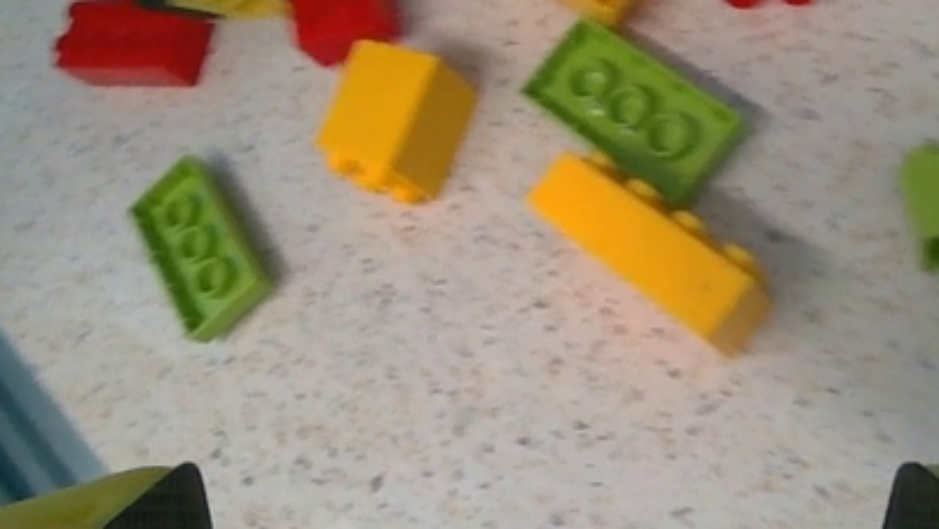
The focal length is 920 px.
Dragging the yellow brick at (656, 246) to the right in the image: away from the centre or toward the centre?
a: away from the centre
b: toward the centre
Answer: a
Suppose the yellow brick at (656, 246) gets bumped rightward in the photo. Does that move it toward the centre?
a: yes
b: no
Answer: b
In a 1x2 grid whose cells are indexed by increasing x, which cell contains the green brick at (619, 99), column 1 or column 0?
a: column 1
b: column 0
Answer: a
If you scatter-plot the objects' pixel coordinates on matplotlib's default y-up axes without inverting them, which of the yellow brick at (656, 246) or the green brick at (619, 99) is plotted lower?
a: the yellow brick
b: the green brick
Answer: b
